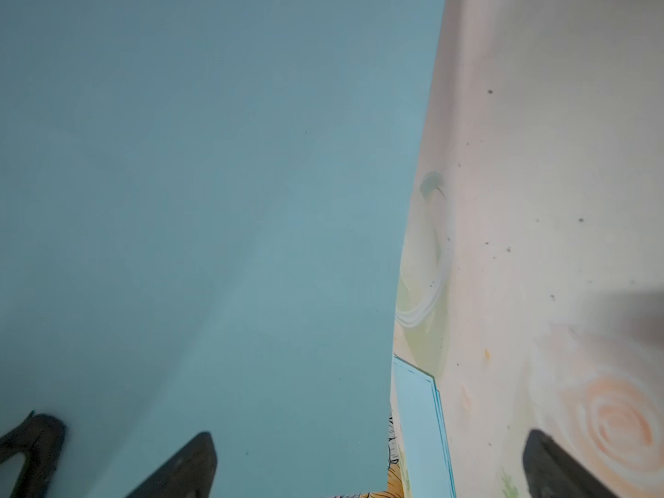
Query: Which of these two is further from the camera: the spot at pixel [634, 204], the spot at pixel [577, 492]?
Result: spot at pixel [634, 204]
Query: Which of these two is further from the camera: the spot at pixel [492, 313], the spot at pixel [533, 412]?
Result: spot at pixel [492, 313]
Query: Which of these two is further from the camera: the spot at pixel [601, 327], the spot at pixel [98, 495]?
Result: spot at pixel [98, 495]
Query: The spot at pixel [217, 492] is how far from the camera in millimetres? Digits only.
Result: 184
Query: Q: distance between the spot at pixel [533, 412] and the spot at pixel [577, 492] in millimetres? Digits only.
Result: 104
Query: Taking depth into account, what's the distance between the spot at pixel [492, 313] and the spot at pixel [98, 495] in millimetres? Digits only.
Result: 241
